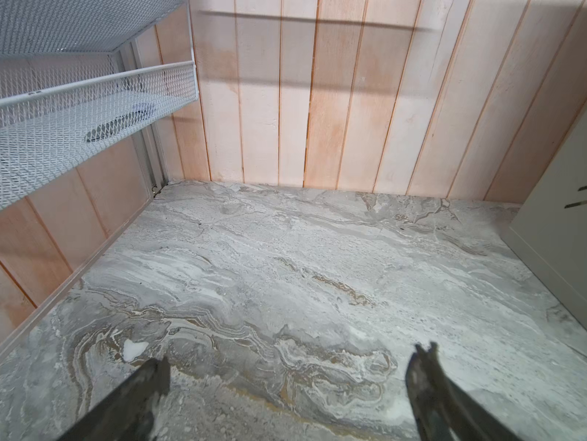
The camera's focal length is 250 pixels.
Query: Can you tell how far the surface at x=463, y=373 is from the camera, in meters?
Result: ~0.211m
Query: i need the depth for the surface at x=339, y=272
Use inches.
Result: ~11.6in
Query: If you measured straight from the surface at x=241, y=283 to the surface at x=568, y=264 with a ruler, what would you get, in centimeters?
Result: ~35.1cm
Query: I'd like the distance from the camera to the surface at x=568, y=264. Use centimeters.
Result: ~27.5cm
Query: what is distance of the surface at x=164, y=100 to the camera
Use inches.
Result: ~12.6in
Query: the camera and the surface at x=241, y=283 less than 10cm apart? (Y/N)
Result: N
